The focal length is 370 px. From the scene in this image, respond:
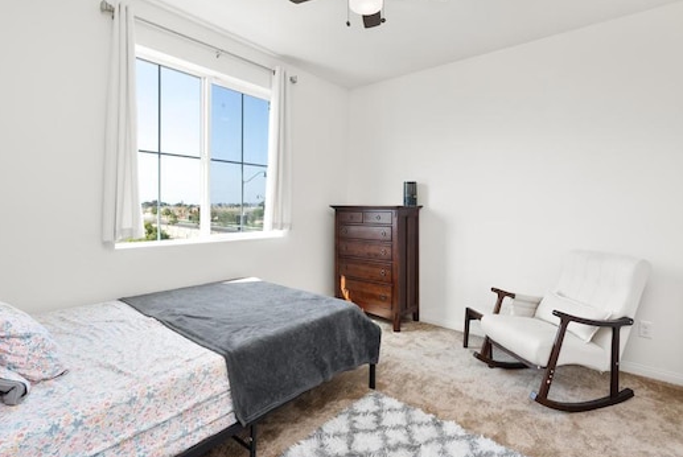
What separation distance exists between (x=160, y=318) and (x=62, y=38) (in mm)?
1839

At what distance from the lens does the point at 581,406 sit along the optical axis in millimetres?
2209

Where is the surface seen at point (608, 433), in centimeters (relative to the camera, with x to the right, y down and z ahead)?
(145, 111, 201)

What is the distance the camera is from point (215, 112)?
3303 mm

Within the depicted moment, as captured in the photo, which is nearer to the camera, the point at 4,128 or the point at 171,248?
the point at 4,128

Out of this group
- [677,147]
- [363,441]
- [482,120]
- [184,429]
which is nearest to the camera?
[184,429]

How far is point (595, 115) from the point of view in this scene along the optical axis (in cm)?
280

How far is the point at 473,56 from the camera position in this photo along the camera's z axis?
3410 millimetres

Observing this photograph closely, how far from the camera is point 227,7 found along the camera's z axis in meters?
2.69

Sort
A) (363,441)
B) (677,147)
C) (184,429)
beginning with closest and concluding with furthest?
(184,429), (363,441), (677,147)

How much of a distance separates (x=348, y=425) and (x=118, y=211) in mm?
1989

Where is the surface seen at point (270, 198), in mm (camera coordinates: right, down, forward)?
(-674, -293, 3586)

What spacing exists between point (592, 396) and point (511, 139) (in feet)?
6.82

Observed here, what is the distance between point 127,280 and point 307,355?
149 cm

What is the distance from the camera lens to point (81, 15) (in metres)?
2.40

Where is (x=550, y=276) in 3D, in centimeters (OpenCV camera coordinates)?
(178, 40, 310)

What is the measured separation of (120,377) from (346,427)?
117 cm

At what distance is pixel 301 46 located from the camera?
10.8ft

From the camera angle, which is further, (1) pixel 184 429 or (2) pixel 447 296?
(2) pixel 447 296

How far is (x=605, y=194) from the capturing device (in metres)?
2.78

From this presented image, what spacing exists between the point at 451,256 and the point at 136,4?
11.0 feet

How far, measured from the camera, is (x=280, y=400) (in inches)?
76.2

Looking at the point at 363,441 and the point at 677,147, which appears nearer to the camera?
the point at 363,441
